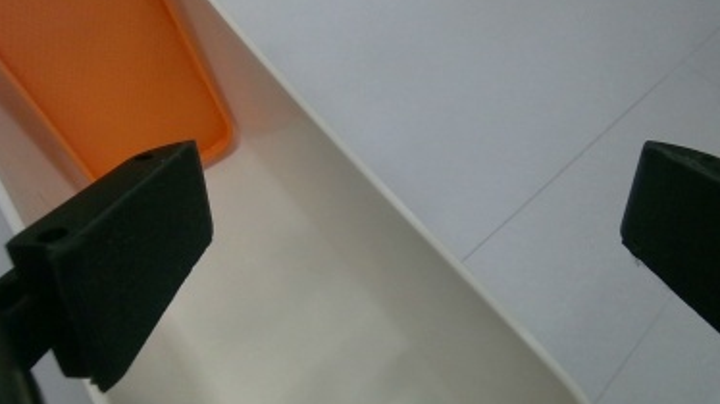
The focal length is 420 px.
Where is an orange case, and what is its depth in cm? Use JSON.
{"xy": [83, 39], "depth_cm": 18.7}
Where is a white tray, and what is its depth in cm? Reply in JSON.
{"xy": [330, 324], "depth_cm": 20.2}
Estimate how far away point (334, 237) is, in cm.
21.8
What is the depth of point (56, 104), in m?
0.191
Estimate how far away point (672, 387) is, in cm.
20.9
